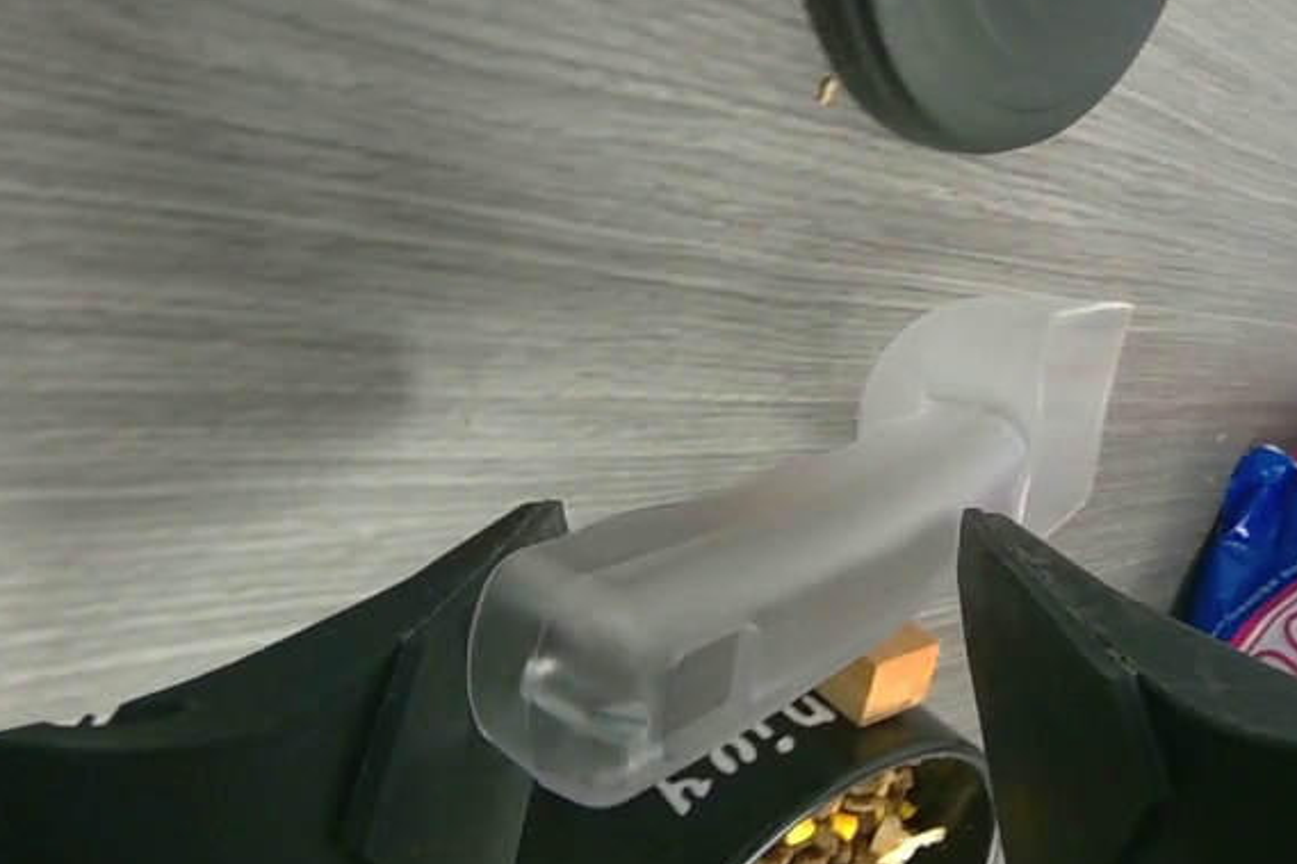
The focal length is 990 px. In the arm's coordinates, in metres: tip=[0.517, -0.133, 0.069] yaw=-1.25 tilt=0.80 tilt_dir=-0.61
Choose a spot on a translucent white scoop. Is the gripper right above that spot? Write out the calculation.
Translucent white scoop: pixel (664, 623)
Going straight down, the gripper lands at: (753, 524)
Offset right in the picture ≈ -0.033 m
Offset up in the picture ≈ 0.013 m (as if seen from straight overhead; perspective puts the point's pixel below the landing spot)
Picture right, in the arm's axes = (cos(yaw), sin(yaw)) = (cos(-1.25), sin(-1.25)) = (0.315, -0.949)
Picture up, in the arm's axes = (-sin(yaw), cos(yaw)) = (0.949, 0.315)
Move = offset right × picture right + offset up × picture up = -0.033 × (0.315, -0.949) + 0.013 × (0.949, 0.315) = (0.002, 0.035) m
Target = tip + move = (0.517, -0.133) + (0.002, 0.035) = (0.519, -0.098) m
Distance to move = √(0.002² + 0.035²) = 0.035 m
Lined up (within 0.02 m)? 0.035 ≥ 0.02, so no
